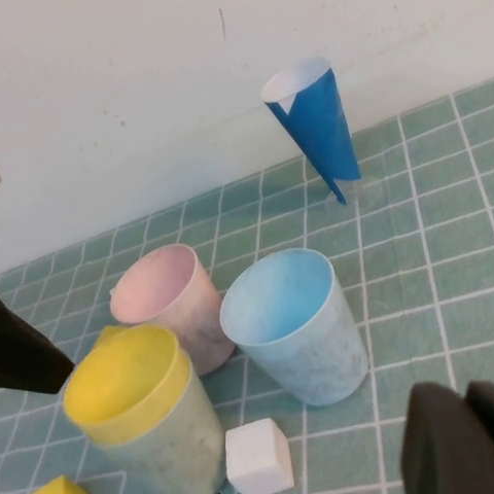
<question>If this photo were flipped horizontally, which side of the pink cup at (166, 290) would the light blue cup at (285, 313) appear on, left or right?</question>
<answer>Left.</answer>
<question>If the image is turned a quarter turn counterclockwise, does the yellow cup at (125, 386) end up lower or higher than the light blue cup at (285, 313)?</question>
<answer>Lower.</answer>
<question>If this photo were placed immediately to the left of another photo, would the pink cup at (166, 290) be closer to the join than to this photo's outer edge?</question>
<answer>No.</answer>
